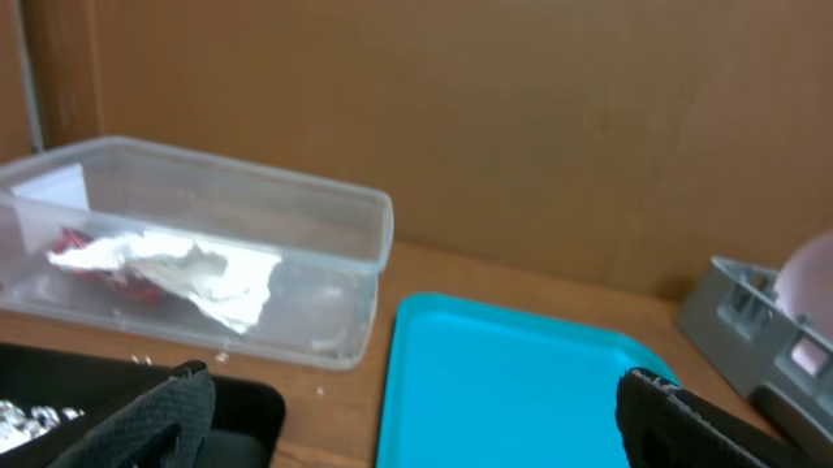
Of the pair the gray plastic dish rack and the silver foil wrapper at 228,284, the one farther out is the gray plastic dish rack.
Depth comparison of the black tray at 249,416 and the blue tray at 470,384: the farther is the blue tray.
